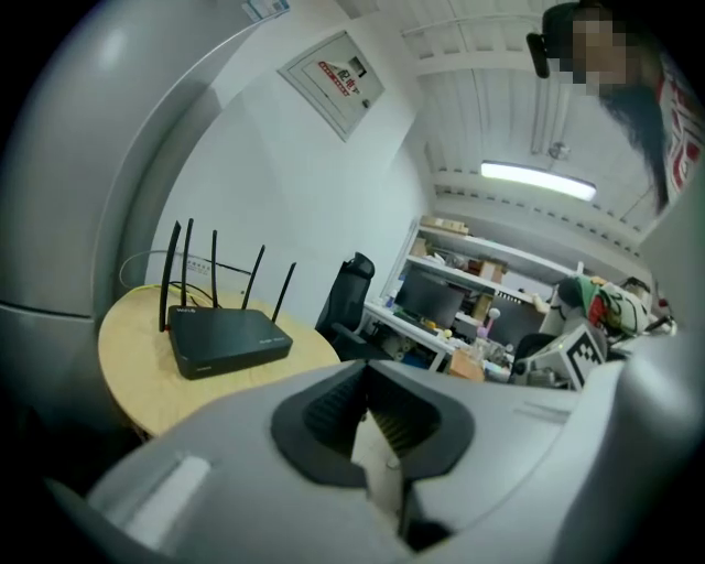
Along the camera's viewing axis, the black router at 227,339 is 0.8ft out.
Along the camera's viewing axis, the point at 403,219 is 6.1ft out.
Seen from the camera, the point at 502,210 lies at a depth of 6.3ft.
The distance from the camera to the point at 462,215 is 7.3ft.
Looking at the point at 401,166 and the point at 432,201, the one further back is the point at 432,201.
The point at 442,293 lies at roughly 4.8ft from the camera.
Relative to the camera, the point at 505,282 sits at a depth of 5.5ft.
